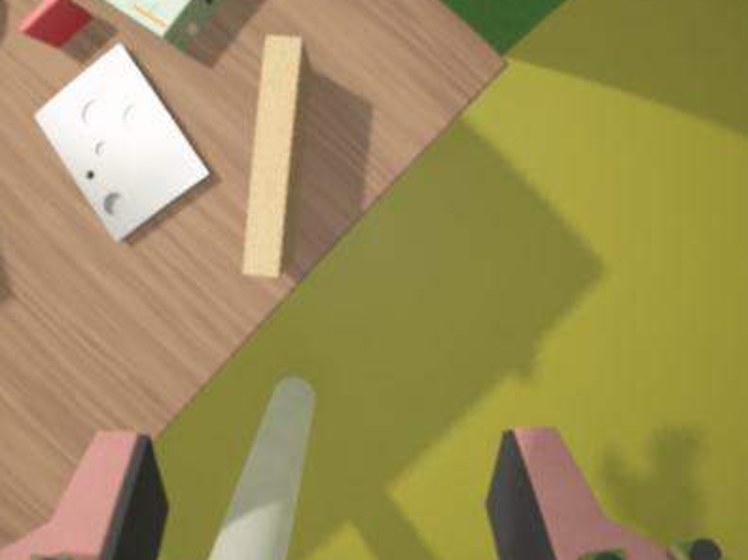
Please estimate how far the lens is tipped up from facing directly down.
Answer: 8°.
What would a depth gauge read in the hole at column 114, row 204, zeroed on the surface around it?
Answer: 0.009 m.
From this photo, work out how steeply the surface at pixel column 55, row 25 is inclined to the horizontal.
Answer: 90°.
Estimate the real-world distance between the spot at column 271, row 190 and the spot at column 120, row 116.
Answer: 0.136 m.
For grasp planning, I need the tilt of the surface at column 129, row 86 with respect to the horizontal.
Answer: 0°.
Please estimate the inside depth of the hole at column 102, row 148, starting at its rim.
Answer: 0.004 m.
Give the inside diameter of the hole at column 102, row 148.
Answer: 0.010 m.
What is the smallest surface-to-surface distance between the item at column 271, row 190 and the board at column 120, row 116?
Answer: 0.038 m.
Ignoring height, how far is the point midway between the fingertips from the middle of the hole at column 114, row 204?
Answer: 0.154 m.
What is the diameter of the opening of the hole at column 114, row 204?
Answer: 0.015 m.
